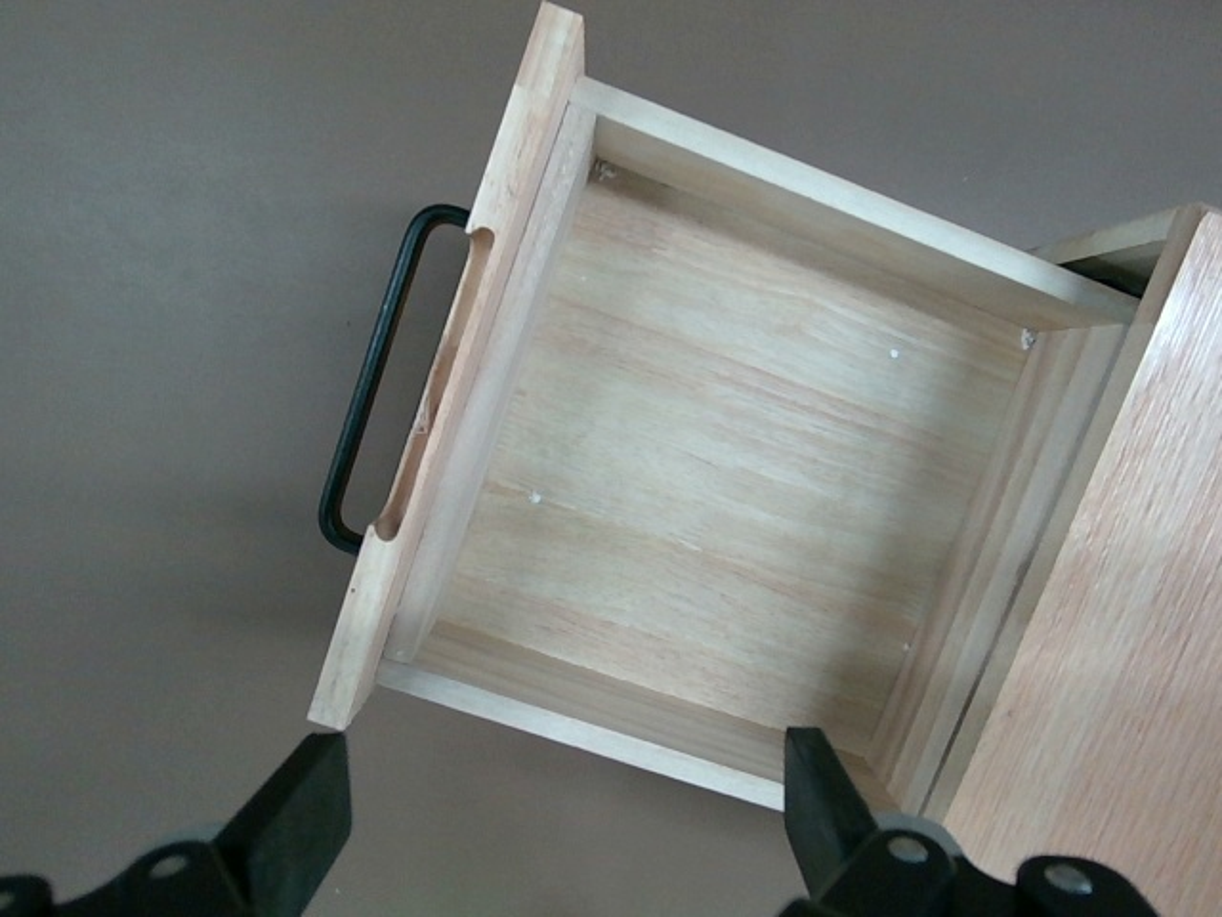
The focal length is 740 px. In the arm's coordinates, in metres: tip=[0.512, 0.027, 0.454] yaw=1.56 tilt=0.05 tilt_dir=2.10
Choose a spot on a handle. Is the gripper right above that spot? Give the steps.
Handle: at (440, 214)
Spot straight below the gripper: (572, 503)
Error right in the image ≈ -0.063 m
Error up in the image ≈ 0.149 m
Image right, in the arm's axes = (cos(yaw), sin(yaw)) = (cos(1.56), sin(1.56)) = (0.011, 1.000)
Image up, in the arm's axes = (-sin(yaw), cos(yaw)) = (-1.000, 0.011)
Move = error right × image right + error up × image up = -0.063 × (0.011, 1.000) + 0.149 × (-1.000, 0.011) = (-0.150, -0.061) m
Goal = tip + move = (0.512, 0.027) + (-0.150, -0.061) = (0.362, -0.034) m
Length of the move = √((-0.150)² + (-0.061)²) = 0.162 m
Lined up (within 0.02 m)? 0.162 ≥ 0.02, so no
